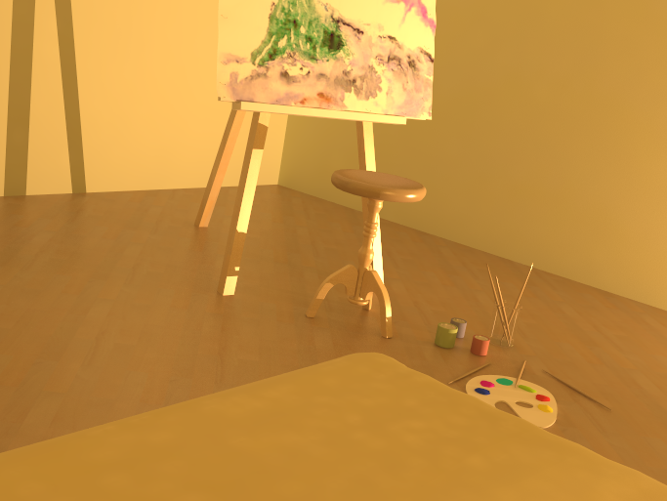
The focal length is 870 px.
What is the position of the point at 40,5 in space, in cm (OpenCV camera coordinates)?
(-142, -119, 411)

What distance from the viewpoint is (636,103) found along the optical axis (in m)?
4.22

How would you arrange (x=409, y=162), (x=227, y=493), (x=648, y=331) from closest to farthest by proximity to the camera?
(x=227, y=493) → (x=648, y=331) → (x=409, y=162)

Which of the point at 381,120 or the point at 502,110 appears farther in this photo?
the point at 502,110

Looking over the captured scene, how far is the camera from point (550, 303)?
4.00 m

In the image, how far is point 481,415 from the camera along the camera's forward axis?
5.12 ft

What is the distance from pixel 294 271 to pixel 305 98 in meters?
0.82

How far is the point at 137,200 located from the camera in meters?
4.64

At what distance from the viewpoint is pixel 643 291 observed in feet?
14.1

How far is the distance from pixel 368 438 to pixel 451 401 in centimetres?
25

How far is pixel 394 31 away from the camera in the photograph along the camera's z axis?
3.60m

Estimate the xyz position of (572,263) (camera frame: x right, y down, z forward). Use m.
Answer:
(1.22, 0.06, 4.50)

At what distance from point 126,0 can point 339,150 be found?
1.62 m

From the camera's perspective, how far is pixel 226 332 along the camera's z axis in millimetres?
2944

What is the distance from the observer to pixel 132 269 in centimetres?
345

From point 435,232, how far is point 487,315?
142 centimetres

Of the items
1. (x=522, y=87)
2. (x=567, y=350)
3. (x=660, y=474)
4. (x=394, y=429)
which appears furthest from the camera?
(x=522, y=87)

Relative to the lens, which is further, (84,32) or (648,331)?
(84,32)

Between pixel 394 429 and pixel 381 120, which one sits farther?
pixel 381 120

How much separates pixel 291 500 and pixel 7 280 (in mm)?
2210

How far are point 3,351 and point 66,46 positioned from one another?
2257 millimetres

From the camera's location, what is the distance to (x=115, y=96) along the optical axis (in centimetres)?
459

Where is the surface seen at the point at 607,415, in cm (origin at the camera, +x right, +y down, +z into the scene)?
(87, 52, 281)
